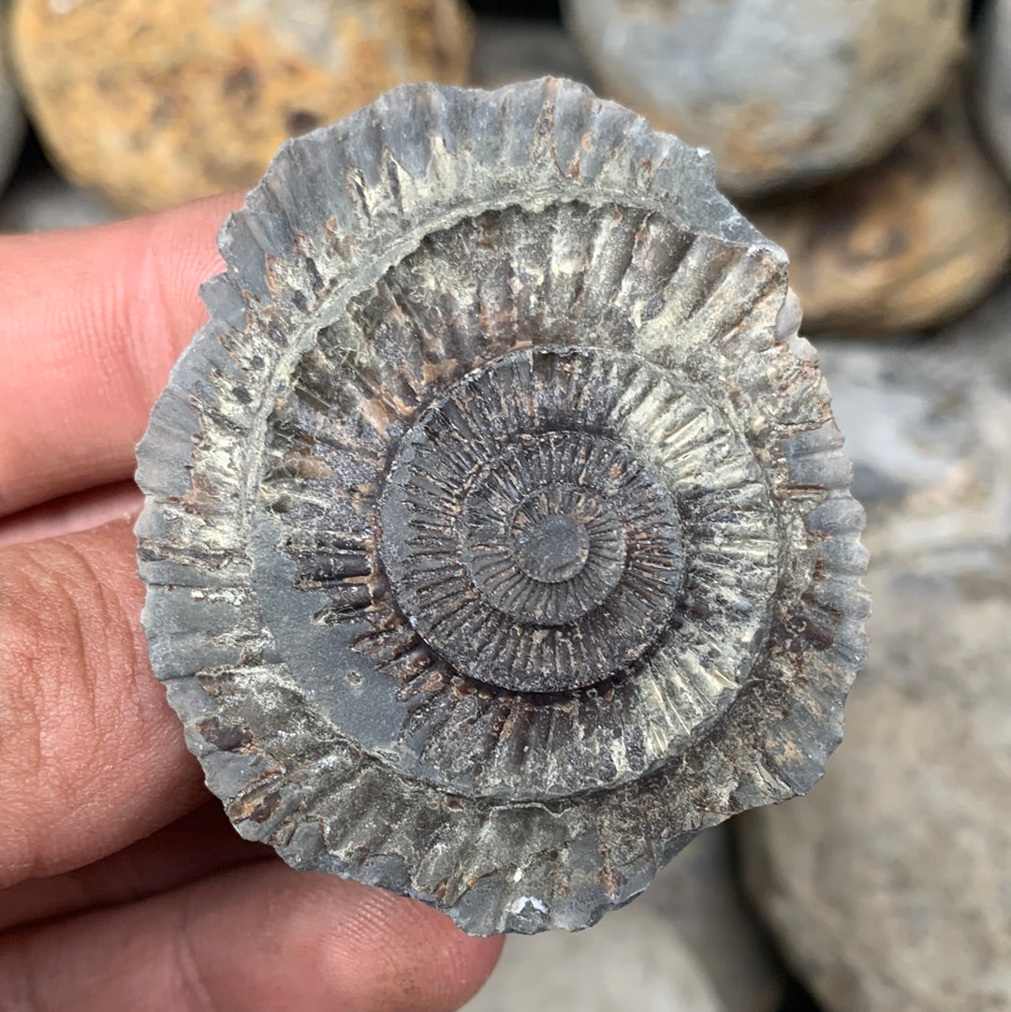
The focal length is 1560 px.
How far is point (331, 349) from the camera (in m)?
0.114
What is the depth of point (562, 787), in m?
0.115
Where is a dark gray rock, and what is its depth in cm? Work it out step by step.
Pixel: (434, 498)
Endpoints: (471, 91), (525, 929)
Size in pixels = √((525 - 471)² + (929 - 91)²) = 840 px
Physical size ≈ 6.2 cm
Depth = focal length · physical size / size in pixels = 1560 · 6.2 / 840 = 11.5 cm
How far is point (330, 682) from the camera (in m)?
0.115
